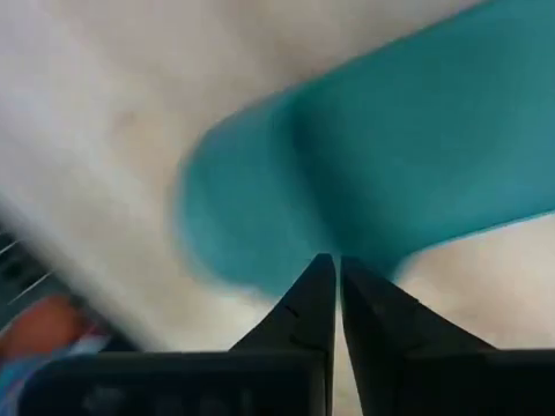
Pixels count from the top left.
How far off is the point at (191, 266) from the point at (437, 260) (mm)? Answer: Approximately 188 millimeters
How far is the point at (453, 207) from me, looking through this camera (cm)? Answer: Approximately 17.9 centimeters
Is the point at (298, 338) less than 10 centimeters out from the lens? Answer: Yes
